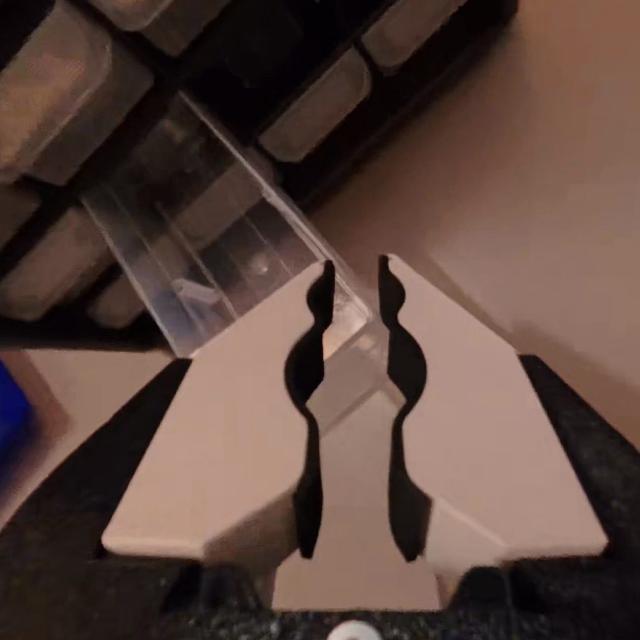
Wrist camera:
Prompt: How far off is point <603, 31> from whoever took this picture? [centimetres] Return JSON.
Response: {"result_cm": 21.6}

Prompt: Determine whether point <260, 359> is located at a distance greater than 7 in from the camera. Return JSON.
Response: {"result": false}

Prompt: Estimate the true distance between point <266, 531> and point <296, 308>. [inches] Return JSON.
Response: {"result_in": 2.1}

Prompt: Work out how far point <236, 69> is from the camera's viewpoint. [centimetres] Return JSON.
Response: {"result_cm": 20.3}

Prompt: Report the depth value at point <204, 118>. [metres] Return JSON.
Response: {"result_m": 0.183}

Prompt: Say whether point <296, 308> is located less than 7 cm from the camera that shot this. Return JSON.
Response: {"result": false}

